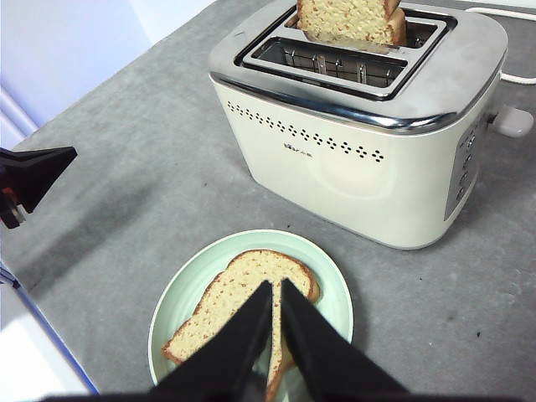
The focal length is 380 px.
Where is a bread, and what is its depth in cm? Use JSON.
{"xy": [377, 21], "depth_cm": 32.0}
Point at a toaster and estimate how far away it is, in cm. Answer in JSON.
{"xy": [363, 131], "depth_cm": 27.7}
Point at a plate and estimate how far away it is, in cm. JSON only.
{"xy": [182, 292], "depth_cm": 40.8}
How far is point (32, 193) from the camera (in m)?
0.41
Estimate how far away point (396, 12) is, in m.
0.32
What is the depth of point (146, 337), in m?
0.40
